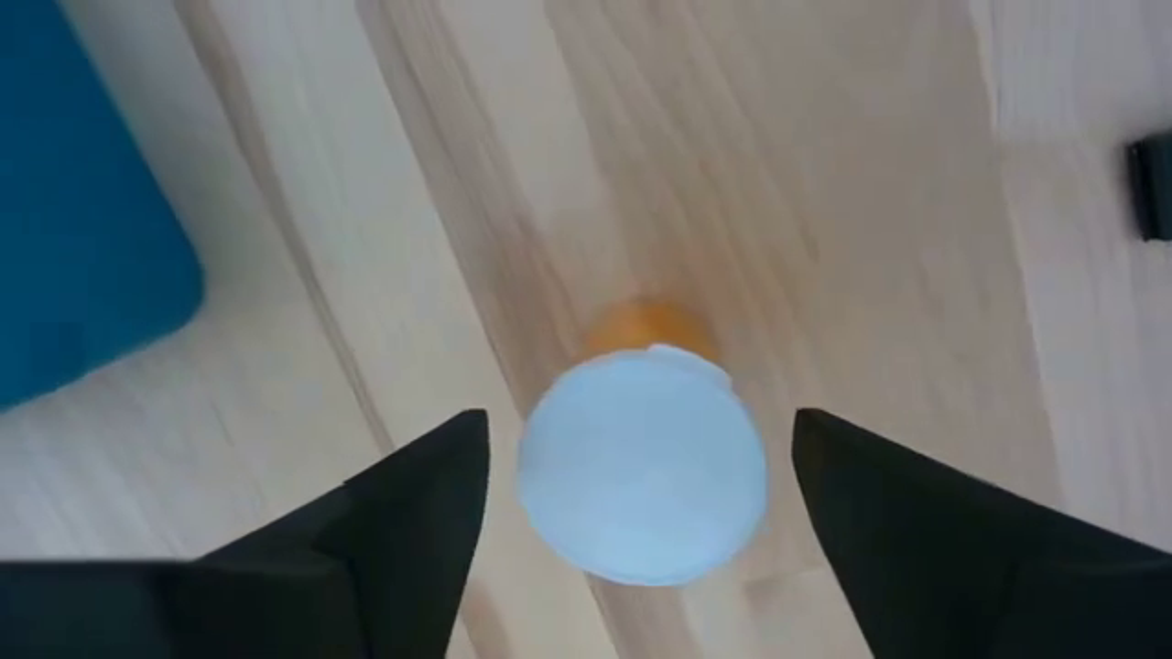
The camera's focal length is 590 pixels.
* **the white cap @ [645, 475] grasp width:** 4.6 centimeters
